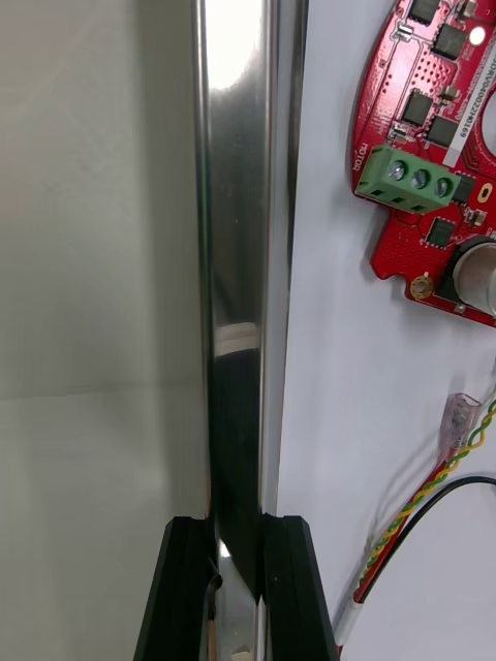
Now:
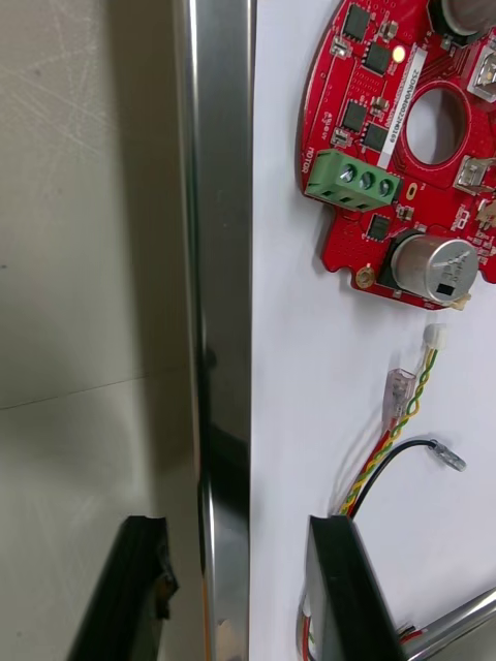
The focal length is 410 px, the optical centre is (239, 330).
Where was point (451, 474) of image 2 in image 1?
out of view
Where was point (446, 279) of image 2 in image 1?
out of view
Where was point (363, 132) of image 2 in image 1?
moved
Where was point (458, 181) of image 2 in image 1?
out of view
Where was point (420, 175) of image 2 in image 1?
moved
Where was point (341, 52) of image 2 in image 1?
moved
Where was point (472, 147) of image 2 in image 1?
out of view
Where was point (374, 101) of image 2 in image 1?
moved
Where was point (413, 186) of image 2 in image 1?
moved
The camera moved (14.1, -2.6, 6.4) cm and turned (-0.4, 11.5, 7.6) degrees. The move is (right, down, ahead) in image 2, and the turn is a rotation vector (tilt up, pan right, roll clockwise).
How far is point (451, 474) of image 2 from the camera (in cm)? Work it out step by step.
In image 1: out of view, so can't triangulate
Estimated depth ≈ 18.3 cm
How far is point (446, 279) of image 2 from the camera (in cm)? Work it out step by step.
In image 1: out of view, so can't triangulate
Estimated depth ≈ 10.1 cm
